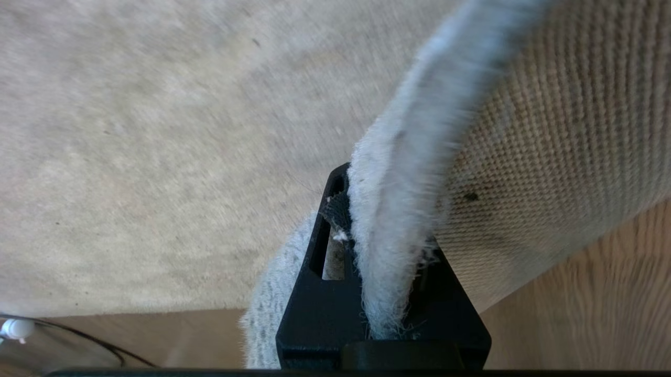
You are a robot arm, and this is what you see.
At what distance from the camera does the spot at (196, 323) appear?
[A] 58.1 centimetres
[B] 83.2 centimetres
A
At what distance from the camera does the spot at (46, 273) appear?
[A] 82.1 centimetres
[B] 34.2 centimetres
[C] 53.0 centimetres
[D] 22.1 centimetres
C
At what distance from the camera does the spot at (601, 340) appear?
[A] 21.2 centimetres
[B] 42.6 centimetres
B
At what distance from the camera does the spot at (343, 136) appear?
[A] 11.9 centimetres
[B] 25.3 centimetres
B
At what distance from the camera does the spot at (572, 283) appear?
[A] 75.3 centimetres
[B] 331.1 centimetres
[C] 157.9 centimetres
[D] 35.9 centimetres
D
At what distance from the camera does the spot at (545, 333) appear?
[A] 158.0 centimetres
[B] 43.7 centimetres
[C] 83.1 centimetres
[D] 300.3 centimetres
B
